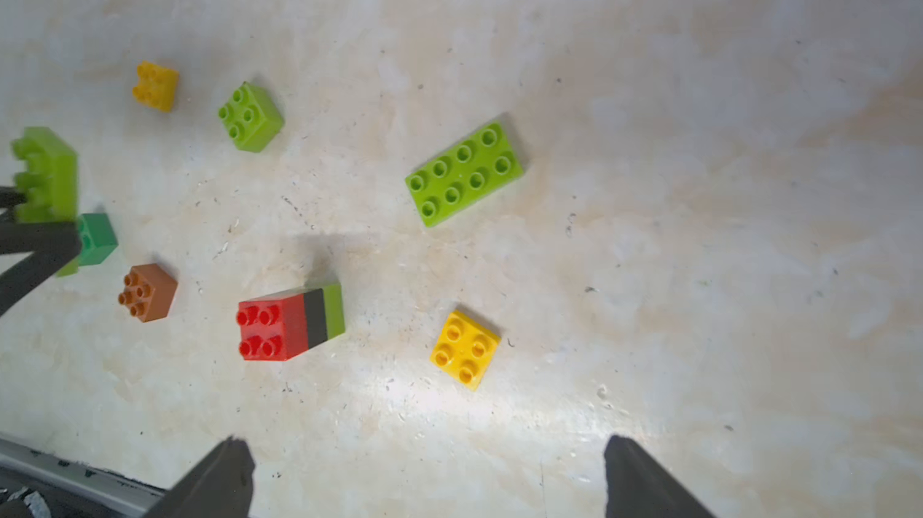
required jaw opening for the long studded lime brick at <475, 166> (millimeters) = 33
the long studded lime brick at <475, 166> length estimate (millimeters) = 63
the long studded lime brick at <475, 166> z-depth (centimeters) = 23.1
